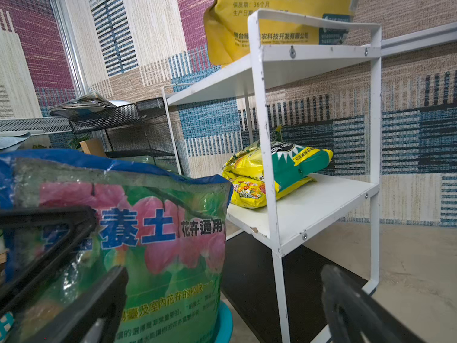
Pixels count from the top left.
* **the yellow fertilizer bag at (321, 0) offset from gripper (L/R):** right: 3.8 in
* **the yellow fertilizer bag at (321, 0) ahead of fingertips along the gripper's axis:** 7.5 in
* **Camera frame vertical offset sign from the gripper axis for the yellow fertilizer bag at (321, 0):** up
